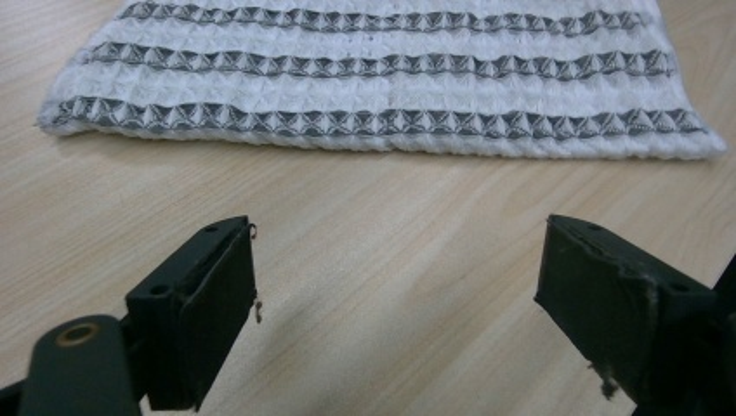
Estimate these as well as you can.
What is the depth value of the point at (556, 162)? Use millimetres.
~154 mm.

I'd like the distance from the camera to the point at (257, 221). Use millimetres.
~137 mm.

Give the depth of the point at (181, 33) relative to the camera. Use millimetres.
~179 mm.

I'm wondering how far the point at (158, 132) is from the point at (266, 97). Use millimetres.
~45 mm.

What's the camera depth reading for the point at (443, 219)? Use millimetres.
~139 mm.

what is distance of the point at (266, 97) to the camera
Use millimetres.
~160 mm.

